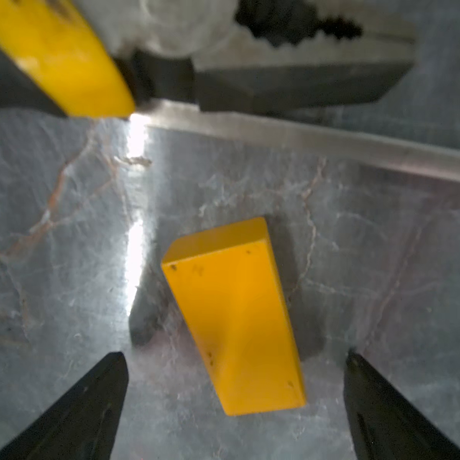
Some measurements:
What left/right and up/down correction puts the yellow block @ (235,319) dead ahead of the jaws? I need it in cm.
0.1 cm right, then 3.2 cm up
